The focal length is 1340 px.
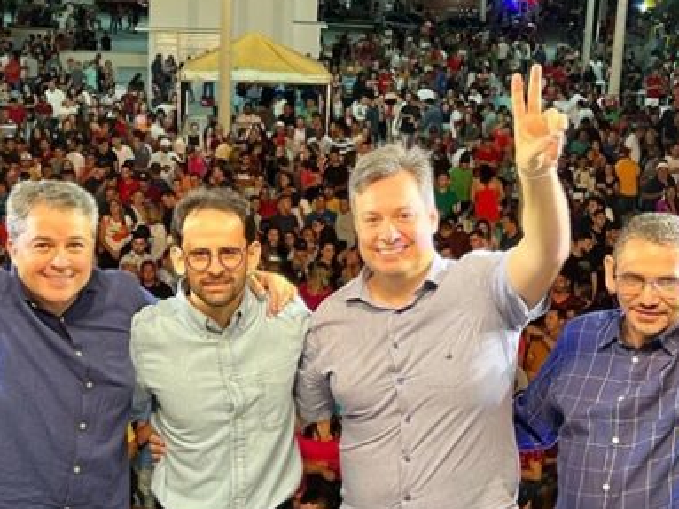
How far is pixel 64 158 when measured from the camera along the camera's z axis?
14.6 m

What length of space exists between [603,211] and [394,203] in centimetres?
904

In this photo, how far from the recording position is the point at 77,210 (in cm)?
327

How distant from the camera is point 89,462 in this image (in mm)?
3267

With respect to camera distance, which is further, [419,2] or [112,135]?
[419,2]

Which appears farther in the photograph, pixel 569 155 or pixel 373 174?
pixel 569 155

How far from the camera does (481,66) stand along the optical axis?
98.5ft

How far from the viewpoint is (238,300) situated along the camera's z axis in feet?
10.9

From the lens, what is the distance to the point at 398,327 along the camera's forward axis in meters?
3.24

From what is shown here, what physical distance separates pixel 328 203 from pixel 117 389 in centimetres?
939

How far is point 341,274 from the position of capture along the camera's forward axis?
33.4 feet

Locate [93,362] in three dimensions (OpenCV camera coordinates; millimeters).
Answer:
(-608, 267, 3281)

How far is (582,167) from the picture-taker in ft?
49.5

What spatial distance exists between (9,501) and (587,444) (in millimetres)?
1410

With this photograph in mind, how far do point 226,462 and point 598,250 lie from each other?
7.83m

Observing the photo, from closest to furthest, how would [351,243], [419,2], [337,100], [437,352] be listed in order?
[437,352] < [351,243] < [337,100] < [419,2]

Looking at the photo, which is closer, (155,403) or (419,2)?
(155,403)

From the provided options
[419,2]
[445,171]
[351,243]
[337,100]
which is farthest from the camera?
[419,2]

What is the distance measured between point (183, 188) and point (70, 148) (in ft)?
8.38

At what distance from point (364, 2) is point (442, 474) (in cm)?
6587

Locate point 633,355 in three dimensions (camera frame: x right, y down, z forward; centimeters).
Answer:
(71, 24, 331)

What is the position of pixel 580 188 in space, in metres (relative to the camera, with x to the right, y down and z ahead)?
(2.56, -0.70, 14.46)

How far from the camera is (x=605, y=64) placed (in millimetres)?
33821
